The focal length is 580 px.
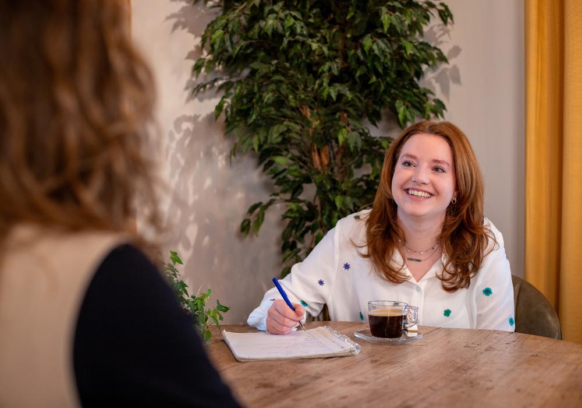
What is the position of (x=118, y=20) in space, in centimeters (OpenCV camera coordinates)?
(-18, -19, 60)

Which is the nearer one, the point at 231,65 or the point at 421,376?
the point at 421,376

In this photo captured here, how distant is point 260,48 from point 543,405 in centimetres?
228

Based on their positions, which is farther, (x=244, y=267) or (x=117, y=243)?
(x=244, y=267)

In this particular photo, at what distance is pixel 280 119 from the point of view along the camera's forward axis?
111 inches

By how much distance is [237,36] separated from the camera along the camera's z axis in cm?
300

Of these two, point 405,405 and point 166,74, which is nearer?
point 405,405

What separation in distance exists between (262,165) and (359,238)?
126 cm

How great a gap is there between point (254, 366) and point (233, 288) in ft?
6.55

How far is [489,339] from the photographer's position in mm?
1456

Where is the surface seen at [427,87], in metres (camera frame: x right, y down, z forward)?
(0.71, -0.60, 3.02)

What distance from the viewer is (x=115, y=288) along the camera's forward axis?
1.77 feet

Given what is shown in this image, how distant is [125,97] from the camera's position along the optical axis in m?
0.60

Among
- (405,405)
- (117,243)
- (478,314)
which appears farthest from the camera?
(478,314)

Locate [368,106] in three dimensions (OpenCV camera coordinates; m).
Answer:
(0.38, -0.48, 2.88)

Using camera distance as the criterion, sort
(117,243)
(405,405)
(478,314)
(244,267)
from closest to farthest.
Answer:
(117,243) < (405,405) < (478,314) < (244,267)

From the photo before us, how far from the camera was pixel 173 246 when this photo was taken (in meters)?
2.92

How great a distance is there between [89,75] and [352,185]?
7.39 feet

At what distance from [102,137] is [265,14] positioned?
2.24 metres

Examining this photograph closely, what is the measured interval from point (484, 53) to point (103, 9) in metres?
2.59

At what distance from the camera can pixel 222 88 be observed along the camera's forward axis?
2928 millimetres

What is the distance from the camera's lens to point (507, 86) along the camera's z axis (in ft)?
9.09

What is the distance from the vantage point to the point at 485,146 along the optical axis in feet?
9.30
